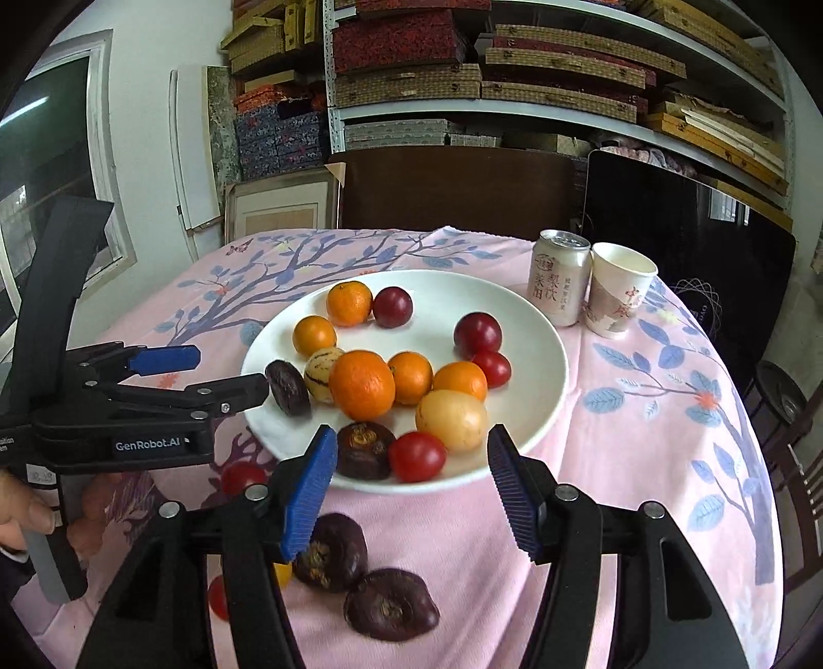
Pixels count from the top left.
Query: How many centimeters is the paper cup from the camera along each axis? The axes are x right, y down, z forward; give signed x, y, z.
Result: (19.2, -7.1, 23.6)
